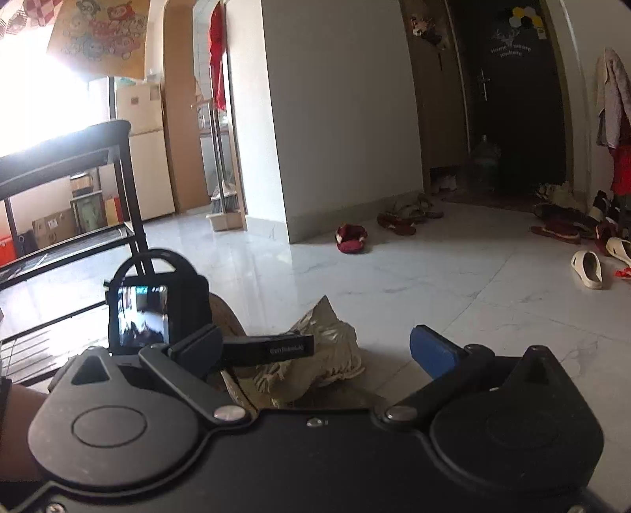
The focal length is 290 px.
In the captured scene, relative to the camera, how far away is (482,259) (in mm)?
822

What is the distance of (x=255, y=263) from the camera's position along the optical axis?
102.0 cm

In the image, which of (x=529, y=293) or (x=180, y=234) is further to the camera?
(x=180, y=234)

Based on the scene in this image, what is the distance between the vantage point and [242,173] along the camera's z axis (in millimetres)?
1350

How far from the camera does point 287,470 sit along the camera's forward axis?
0.139 ft

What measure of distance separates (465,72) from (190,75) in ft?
8.26

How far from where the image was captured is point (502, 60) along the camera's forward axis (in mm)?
1650

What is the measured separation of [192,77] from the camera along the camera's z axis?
2269mm

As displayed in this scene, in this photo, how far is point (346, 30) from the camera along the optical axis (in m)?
1.10

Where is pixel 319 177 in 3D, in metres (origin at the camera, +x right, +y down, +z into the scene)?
(0.006, -0.361, 1.216)

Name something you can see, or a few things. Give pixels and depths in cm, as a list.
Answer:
- dark door [512,99]: 170.9 cm
- black shoe rack [122,166]: 42.9 cm

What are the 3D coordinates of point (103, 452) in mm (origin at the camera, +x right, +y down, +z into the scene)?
(-40, 36, 36)

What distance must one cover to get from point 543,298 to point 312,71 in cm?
117.8

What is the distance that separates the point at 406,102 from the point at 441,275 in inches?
47.61

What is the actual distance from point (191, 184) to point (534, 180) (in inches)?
117.70

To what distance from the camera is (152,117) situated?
2.23 m

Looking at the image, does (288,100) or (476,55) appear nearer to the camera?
(288,100)

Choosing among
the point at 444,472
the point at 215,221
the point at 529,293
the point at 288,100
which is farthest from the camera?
the point at 215,221
